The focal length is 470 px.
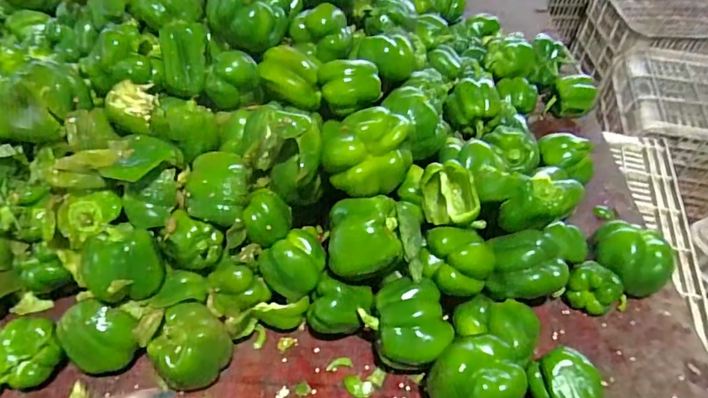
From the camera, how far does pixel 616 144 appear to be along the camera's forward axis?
2.835ft

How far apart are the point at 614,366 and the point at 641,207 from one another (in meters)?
0.294

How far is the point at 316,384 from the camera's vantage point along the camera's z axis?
1.770 ft

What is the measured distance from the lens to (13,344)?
503 millimetres

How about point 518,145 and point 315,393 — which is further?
point 518,145

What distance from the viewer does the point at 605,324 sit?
1.916 ft

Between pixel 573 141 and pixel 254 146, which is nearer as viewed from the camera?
pixel 254 146

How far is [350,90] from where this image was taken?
593 mm

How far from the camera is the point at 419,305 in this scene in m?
0.518

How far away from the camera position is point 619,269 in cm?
59.0

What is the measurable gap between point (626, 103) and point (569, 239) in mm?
572

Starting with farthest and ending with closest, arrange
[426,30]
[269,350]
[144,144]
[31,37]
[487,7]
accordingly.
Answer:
[487,7] → [426,30] → [31,37] → [269,350] → [144,144]

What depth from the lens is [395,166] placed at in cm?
53.2

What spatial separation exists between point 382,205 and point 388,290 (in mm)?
97

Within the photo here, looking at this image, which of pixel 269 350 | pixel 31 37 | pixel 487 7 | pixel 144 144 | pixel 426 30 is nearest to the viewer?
pixel 144 144

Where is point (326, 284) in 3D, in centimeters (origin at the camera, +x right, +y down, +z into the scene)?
(-3.3, 10.0, 55.1)

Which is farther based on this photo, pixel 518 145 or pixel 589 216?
pixel 589 216

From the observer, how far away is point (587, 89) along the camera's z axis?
0.816 m

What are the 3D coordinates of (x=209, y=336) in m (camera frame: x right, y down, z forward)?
(-0.155, 0.148, 0.505)

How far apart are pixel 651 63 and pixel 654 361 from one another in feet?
2.486

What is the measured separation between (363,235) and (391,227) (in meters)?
0.040

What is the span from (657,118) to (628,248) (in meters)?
0.478

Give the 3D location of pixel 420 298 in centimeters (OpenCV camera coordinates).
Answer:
(7.4, 11.0, 52.3)
